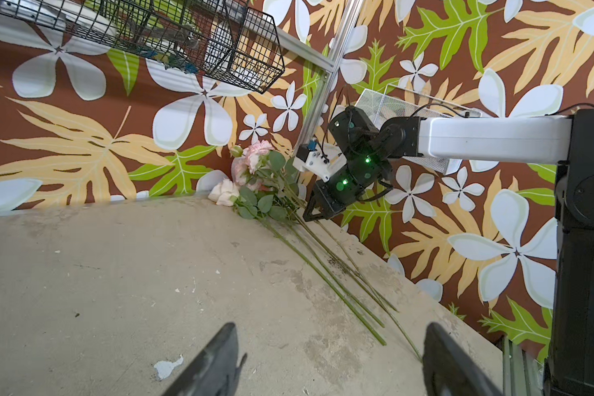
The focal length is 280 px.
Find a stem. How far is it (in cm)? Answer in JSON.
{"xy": [263, 222], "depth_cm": 66.0}
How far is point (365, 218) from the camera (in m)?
0.85
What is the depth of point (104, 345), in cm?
30.7
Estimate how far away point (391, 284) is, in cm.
66.2
